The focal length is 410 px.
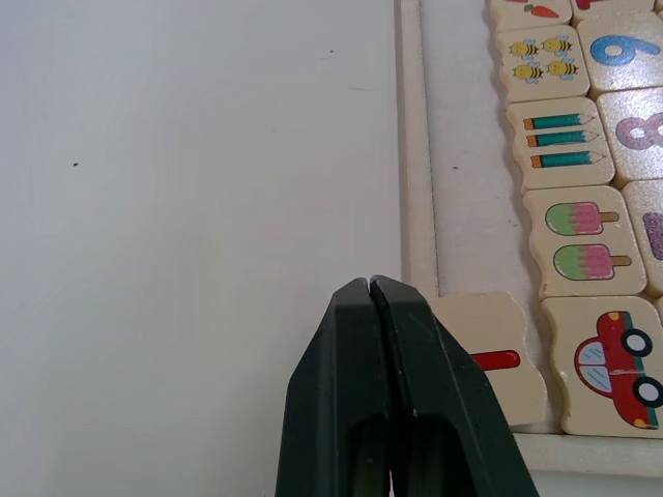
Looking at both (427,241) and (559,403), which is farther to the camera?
(427,241)

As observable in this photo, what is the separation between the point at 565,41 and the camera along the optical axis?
150mm

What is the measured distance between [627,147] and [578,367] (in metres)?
0.07

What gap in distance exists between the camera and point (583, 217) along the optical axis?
0.398 ft

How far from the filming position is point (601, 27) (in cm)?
14.9

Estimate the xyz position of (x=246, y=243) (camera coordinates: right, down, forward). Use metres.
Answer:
(-0.031, -0.001, 0.148)

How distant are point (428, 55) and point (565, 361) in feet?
0.41

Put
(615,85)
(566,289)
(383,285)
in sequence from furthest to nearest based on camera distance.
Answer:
(615,85)
(566,289)
(383,285)

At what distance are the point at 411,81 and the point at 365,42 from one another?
1.31 inches

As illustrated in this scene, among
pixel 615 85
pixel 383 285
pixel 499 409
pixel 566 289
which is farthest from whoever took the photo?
pixel 615 85

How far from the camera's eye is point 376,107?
0.16 metres

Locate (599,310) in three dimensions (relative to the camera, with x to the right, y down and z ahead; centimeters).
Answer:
(7.3, 1.7, 11.0)

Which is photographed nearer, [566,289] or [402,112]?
[566,289]

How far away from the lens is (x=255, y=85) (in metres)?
0.18

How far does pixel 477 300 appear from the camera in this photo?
119mm

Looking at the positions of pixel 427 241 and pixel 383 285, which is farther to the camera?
pixel 427 241

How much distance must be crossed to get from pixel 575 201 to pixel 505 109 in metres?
0.04

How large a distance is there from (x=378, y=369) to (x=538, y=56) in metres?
0.14

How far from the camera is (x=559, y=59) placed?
147mm

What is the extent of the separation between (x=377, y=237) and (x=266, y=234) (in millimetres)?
40

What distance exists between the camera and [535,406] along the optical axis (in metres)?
0.10

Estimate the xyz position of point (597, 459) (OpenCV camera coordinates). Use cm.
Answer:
(6.5, 5.2, 9.8)

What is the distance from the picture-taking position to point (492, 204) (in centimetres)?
13.1
